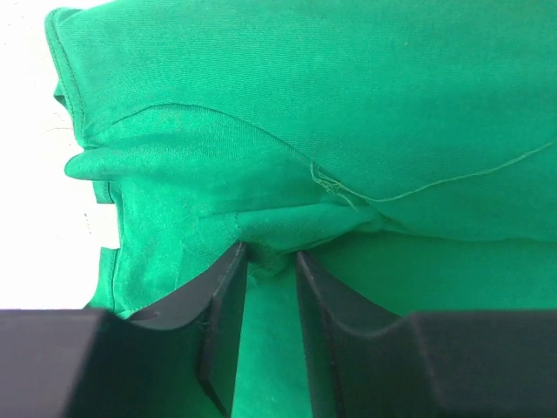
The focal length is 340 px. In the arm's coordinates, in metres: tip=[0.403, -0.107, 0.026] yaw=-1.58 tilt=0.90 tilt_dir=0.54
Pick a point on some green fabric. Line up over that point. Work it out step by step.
Green fabric: pixel (378, 134)
Spot straight below the gripper: (272, 251)
Offset right in the image ≈ 0.045 m
Offset up in the image ≈ 0.049 m
Image right, in the arm's axes = (cos(yaw), sin(yaw)) = (cos(-1.58), sin(-1.58)) = (-0.009, -1.000)
Image up, in the arm's axes = (-sin(yaw), cos(yaw)) = (1.000, -0.009)
Move = offset right · image right + offset up · image up = 0.045 · (-0.009, -1.000) + 0.049 · (1.000, -0.009) = (0.049, -0.045) m
Target = tip + move = (0.403, -0.107) + (0.049, -0.045) = (0.452, -0.152) m
Length of the move = √(0.049² + (-0.045)²) = 0.067 m
Already lined up (within 0.02 m)? 0.067 ≥ 0.02, so no
